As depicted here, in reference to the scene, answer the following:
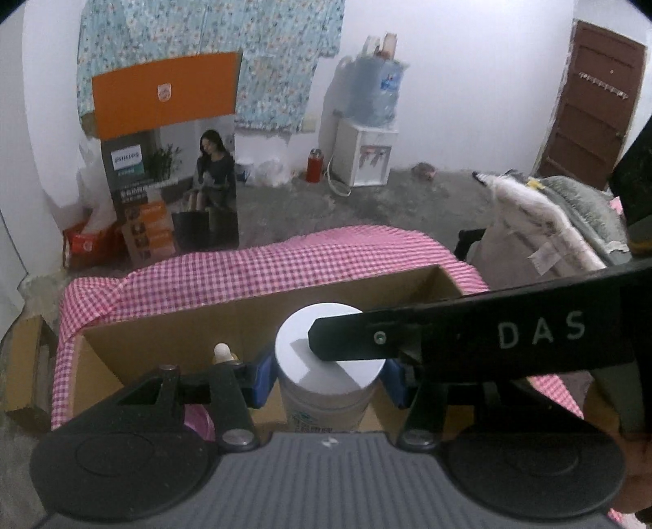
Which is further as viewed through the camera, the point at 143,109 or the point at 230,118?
the point at 230,118

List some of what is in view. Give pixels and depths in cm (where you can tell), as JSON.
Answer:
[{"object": "open box", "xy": [171, 338], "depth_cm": 20.1}, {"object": "tall printed carton", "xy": [171, 163], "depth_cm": 81.1}, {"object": "lid", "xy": [296, 346], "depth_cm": 12.7}, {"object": "water dispenser", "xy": [367, 151]}, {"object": "bottle cap", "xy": [222, 351], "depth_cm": 18.7}, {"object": "pink checked cloth", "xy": [265, 265], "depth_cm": 38.7}]

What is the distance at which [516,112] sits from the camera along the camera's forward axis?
72.53 inches

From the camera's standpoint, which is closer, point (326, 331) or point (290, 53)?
point (326, 331)

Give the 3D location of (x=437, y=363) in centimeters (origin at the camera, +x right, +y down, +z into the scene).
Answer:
(2.8, 2.3, 7.2)

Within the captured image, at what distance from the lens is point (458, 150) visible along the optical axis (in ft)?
6.391

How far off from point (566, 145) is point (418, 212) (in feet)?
6.424

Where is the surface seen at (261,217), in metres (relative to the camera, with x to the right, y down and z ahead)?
(-0.304, -0.264, 1.316)

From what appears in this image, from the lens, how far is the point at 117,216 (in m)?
0.806

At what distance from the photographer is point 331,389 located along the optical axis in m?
0.112

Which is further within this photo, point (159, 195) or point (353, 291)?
point (159, 195)

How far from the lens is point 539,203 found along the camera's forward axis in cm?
52.4

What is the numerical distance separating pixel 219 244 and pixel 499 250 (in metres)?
0.947

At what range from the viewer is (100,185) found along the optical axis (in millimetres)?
1035

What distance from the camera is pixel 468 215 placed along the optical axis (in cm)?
159.7

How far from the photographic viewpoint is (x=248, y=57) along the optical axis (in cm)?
116.2

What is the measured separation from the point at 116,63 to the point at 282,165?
1091 millimetres

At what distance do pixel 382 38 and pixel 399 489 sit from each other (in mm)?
1700
